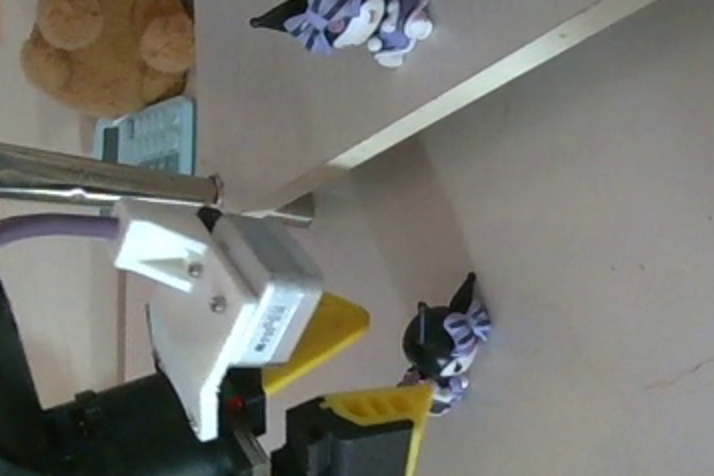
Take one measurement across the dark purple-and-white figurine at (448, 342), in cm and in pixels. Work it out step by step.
Physical span ~ 3.4 cm
Opposite edges: (409, 326), (476, 353)
Apparent span = sqrt((476 - 409)**2 + (353 - 326)**2) = 72 px
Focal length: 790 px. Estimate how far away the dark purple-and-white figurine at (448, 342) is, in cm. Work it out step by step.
Depth = focal length * physical span / apparent span = 790 * 3.4 / 72 = 37.3 cm
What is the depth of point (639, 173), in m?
0.31
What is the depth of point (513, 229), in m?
0.37
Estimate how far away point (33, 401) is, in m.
0.25
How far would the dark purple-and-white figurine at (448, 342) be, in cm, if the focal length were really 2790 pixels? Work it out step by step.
Depth = focal length * physical span / apparent span = 2790 * 3.4 / 72 = 131.8 cm
